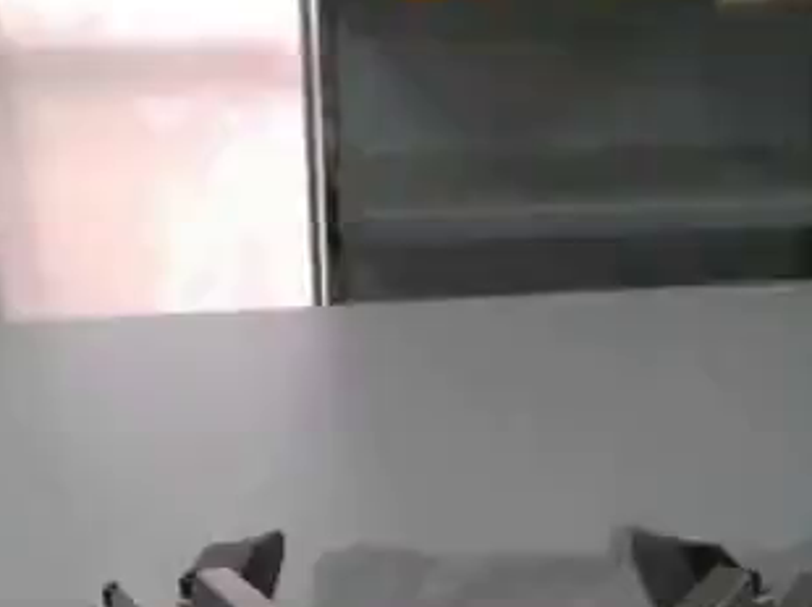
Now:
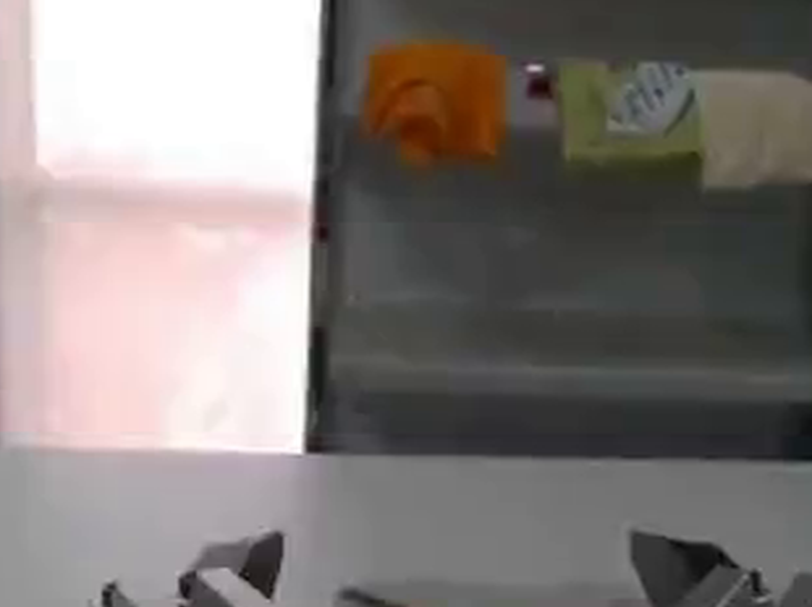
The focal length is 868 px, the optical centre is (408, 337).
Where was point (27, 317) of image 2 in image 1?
[14, 195]
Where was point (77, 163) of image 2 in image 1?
[45, 30]
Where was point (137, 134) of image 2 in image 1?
out of view
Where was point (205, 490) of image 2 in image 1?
[254, 349]
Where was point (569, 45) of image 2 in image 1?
out of view
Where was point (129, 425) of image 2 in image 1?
[133, 297]
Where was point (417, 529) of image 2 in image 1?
[481, 372]
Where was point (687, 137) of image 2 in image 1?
out of view
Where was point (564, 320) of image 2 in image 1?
[573, 157]
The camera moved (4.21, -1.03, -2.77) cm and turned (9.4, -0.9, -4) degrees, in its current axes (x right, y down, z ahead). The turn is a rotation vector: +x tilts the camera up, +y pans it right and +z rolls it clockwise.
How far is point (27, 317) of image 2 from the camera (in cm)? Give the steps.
Same point in image 1: (14, 195)
Lens distortion: small
Corrected for the turn = (14, 195) rotated by (-9.4, 0.9, 4) degrees = (42, 313)
Shift in x = 42 - 27 = 15 px
Pixels from centre = 42 - 408 = -366 px
Depth = (focal length · move right - pixels from centre · move ahead) / shift = (868 · 4.21 - (-366) · (-2.77)) / 15 = (3654.28 - 1013.82) / 15 = 2640.46 / 15 = 176.0 cm
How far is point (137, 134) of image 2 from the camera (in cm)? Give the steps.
Same point in image 1: out of view, so can't triangulate
Depth by eye ≈ 167.1 cm
